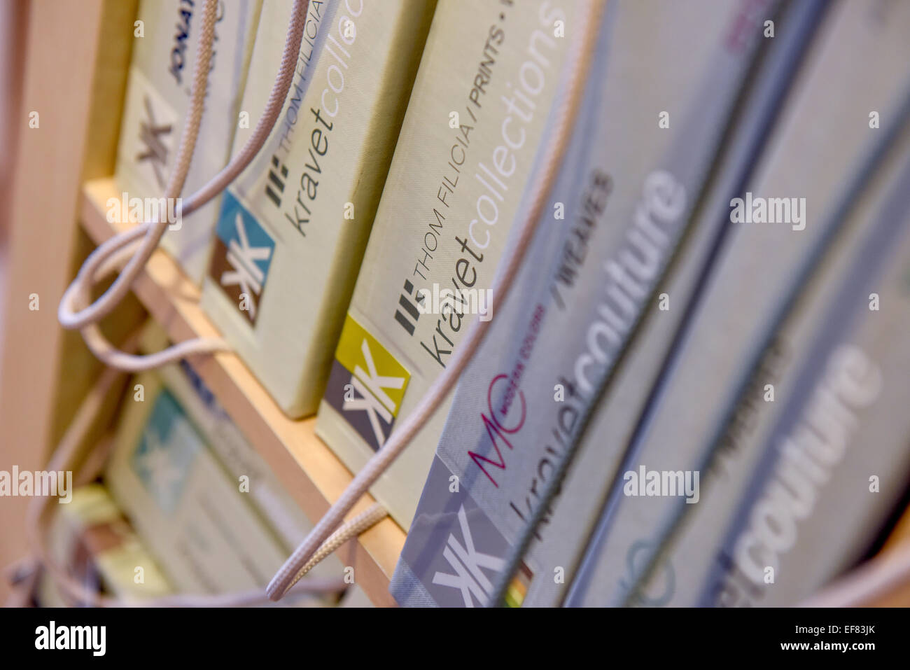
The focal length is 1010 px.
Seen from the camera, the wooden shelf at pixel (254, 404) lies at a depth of 47.2 centimetres.
